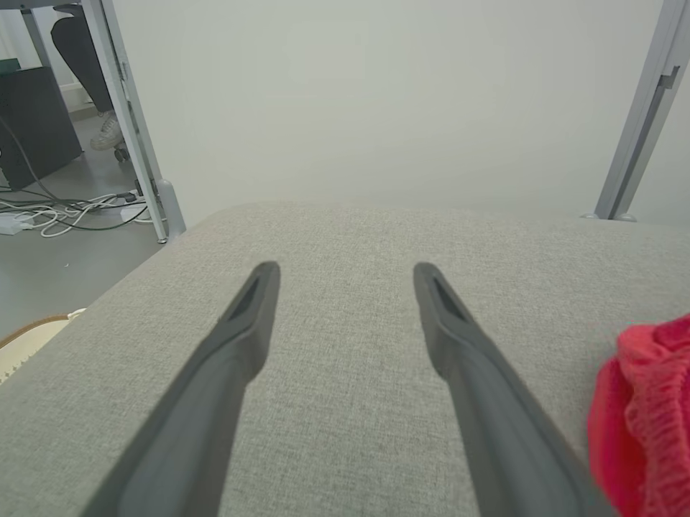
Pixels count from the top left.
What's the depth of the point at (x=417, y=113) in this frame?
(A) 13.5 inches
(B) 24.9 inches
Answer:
B
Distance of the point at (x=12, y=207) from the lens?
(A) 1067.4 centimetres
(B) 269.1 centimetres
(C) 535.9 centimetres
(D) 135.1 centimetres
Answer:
D
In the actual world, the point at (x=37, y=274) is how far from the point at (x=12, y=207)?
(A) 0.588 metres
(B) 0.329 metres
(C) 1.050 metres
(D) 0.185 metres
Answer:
A
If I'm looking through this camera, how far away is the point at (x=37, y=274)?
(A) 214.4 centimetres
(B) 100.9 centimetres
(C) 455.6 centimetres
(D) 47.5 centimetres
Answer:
B
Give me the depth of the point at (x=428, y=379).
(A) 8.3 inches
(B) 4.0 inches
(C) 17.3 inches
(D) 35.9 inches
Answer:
A
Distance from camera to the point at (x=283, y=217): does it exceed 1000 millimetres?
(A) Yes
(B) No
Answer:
B
